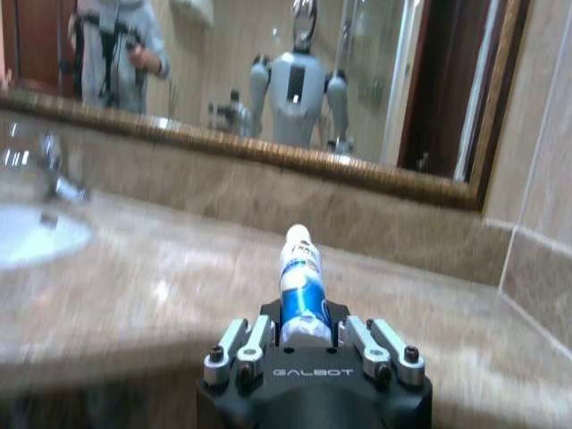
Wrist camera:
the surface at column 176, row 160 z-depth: 72.4cm
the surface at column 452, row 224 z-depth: 66.0cm
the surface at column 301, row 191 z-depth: 69.3cm
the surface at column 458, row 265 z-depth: 67.1cm
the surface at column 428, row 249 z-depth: 67.6cm
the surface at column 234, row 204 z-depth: 72.1cm
